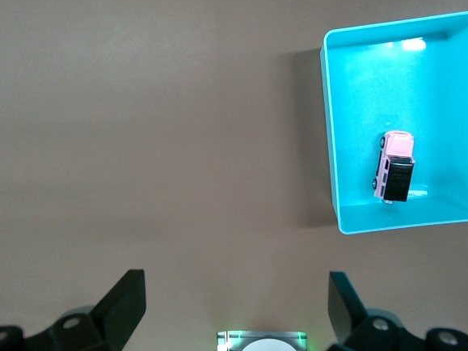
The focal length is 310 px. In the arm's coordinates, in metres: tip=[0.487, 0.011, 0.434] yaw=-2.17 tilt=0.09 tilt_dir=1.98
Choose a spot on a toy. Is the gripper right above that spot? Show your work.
Toy: pixel (394, 167)
Spot straight below the gripper: (263, 153)
Gap right in the image ≈ 0.227 m
Gap up in the image ≈ -0.020 m
Image right, in the arm's axes = (cos(yaw), sin(yaw)) = (cos(-2.17), sin(-2.17)) = (-0.564, -0.826)
Image up, in the arm's axes = (-sin(yaw), cos(yaw)) = (0.826, -0.564)
Move = gap right × image right + gap up × image up = 0.227 × (-0.564, -0.826) + (-0.020) × (0.826, -0.564) = (-0.145, -0.176) m
Goal = tip + move = (0.487, 0.011) + (-0.145, -0.176) = (0.342, -0.165) m
Length of the move = √((-0.145)² + (-0.176)²) = 0.228 m
Lined up (within 0.02 m)? 0.228 ≥ 0.02, so no
